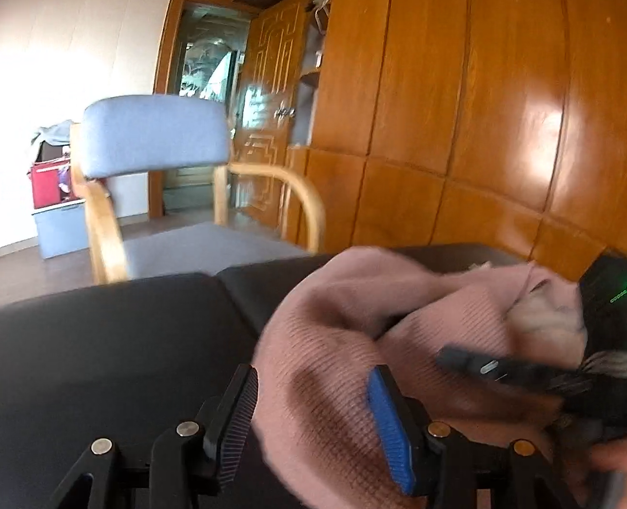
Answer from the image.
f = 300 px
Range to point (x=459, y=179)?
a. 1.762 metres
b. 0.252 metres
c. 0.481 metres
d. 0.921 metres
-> d.
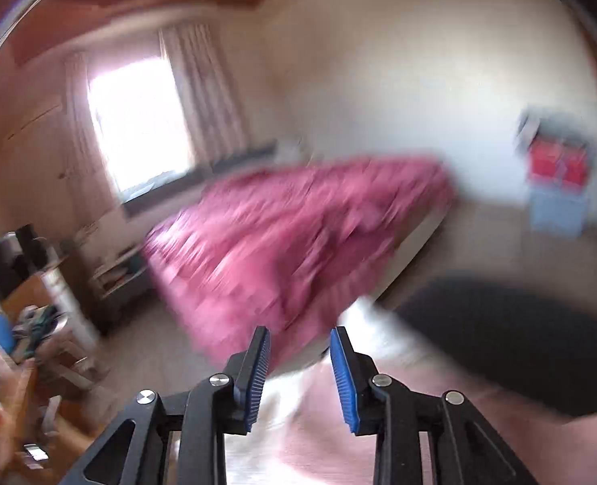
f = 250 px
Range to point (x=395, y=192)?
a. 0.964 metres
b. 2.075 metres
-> a.
